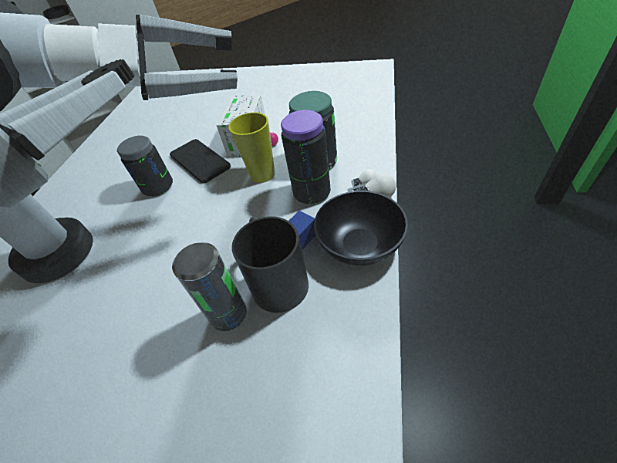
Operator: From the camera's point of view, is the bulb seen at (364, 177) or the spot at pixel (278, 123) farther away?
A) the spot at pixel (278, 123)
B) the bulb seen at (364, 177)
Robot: A
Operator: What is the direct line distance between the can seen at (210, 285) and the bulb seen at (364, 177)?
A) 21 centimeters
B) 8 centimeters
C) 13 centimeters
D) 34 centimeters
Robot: D
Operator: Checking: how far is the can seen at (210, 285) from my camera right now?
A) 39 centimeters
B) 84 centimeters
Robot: A
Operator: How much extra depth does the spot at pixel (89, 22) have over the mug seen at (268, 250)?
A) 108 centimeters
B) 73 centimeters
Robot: A
